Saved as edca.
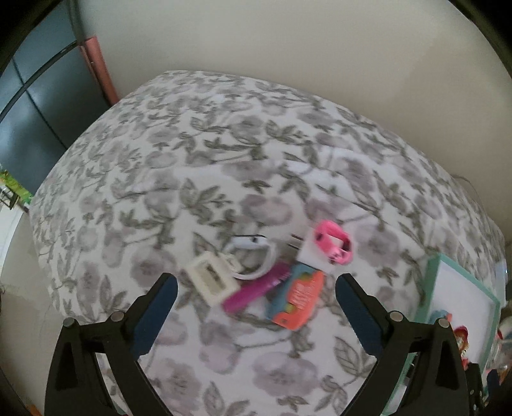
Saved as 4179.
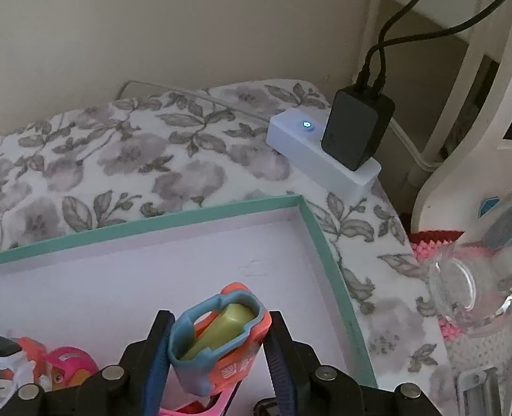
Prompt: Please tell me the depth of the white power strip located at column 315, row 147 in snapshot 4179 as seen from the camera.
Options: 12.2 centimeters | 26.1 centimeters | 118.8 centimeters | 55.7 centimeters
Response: 26.1 centimeters

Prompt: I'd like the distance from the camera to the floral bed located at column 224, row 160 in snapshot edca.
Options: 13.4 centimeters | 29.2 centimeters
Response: 29.2 centimeters

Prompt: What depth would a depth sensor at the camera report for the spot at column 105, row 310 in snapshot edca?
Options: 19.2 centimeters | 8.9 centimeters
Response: 19.2 centimeters

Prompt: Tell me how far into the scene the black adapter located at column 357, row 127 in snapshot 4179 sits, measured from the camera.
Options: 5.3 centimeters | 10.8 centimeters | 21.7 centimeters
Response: 21.7 centimeters

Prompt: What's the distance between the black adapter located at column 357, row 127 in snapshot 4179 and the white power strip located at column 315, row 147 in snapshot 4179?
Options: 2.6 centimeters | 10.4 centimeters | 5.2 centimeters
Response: 5.2 centimeters

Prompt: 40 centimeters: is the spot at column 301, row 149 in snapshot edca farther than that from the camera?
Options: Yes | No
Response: No

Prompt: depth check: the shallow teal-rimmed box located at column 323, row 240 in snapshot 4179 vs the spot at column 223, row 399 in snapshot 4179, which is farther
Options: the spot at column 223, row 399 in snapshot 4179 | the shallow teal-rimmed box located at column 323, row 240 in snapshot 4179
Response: the shallow teal-rimmed box located at column 323, row 240 in snapshot 4179

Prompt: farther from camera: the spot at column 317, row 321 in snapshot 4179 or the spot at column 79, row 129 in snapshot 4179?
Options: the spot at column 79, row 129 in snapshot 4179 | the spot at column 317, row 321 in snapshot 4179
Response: the spot at column 79, row 129 in snapshot 4179

